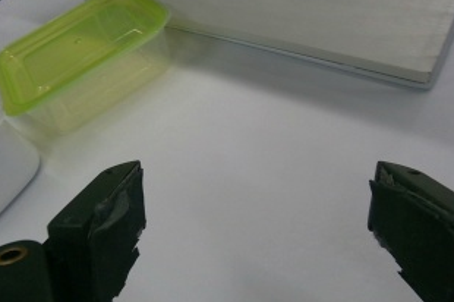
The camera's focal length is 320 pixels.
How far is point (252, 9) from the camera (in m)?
0.304
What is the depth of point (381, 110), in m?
0.226
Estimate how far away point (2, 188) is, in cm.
23.7
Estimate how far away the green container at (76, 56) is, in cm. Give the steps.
Actual size ≈ 14.7 cm
Edges: (3, 109), (168, 15)
Size in pixels = √((168 − 3)² + (109 − 15)²) = 190 px
Distance from the camera = focal length × actual size / size in pixels = 320 × 14.7 / 190 = 24.8 cm
